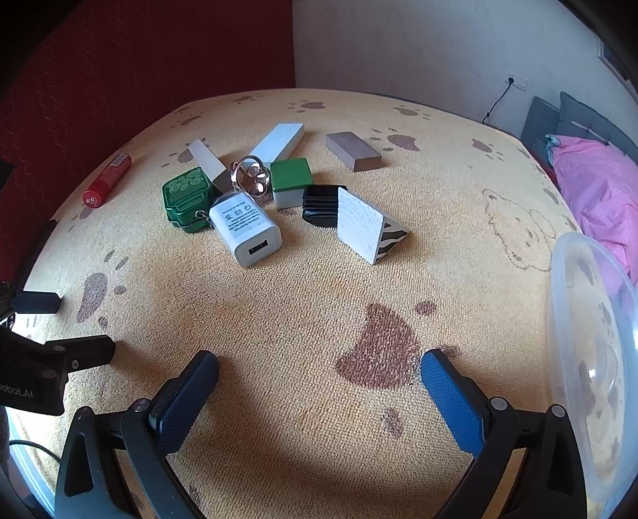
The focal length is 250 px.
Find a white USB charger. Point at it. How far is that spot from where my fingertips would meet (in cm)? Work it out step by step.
Where the fingertips would meet: at (322, 349), depth ≈ 12.9 cm
White USB charger: at (251, 236), depth ≈ 12.7 cm
Ahead = object depth - fingertip depth = 12.7 - 12.9 = -0.2 cm
Right of the fingertips ≈ -3.8 cm
Down from the fingertips ≈ -6.0 cm
Straight-line distance = √(ahead² + right² + down²) = √((-0.2)² + (-3.8)² + (-6.0)²) = 7.1 cm
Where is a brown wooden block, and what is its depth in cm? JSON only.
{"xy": [353, 152], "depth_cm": 19.1}
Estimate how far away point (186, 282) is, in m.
0.136
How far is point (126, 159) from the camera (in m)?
0.224
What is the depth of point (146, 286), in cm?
13.5
